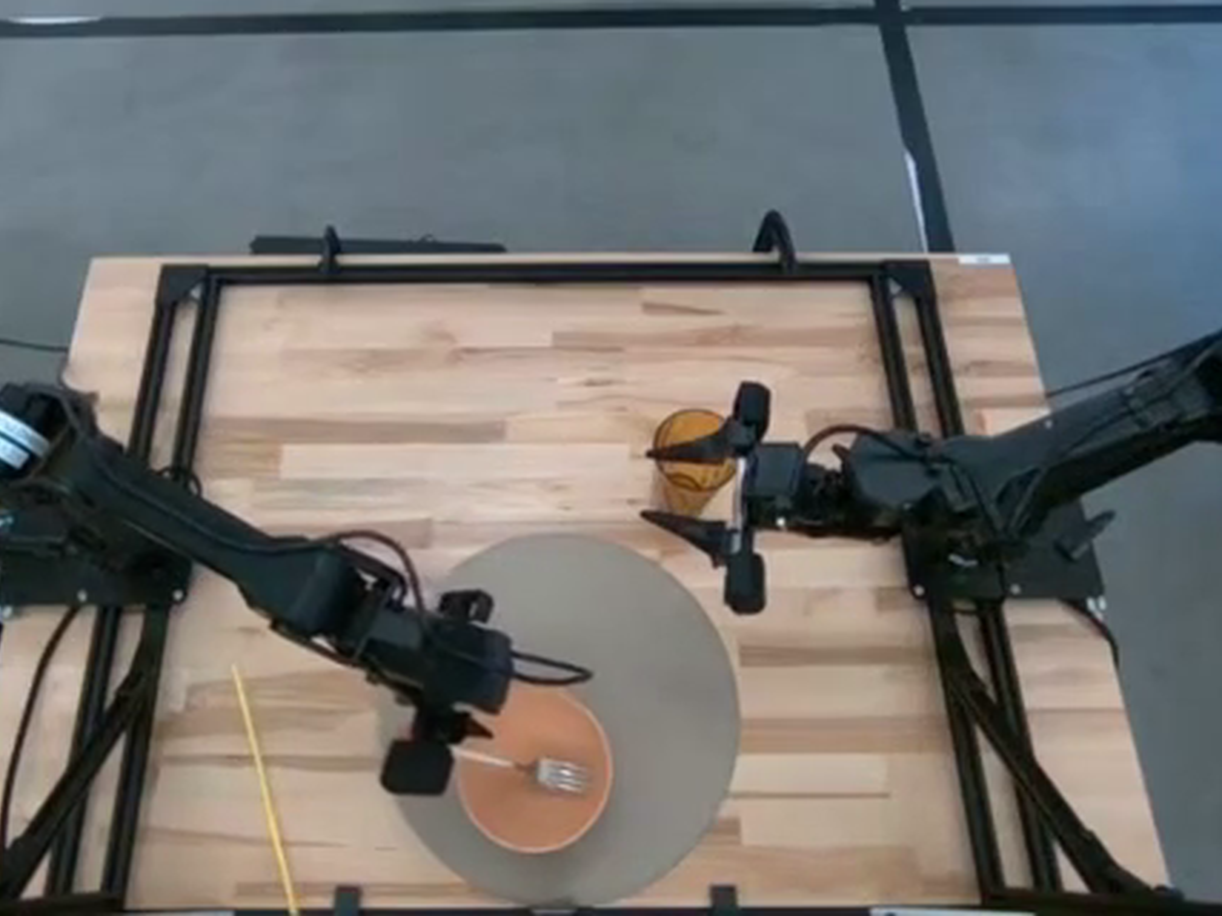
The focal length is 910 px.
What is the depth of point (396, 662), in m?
0.676
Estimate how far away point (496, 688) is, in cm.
73.3
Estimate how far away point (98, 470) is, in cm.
63.7
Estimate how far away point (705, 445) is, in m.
0.780
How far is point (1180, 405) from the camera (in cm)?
68.6
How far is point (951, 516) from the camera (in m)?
0.720
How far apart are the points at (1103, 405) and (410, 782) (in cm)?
62.5
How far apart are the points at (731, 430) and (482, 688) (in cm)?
29.7
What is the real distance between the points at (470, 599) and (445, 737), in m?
0.121
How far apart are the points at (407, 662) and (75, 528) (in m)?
0.408
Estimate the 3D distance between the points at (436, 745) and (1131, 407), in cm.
61.1
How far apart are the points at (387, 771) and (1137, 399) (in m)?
0.664
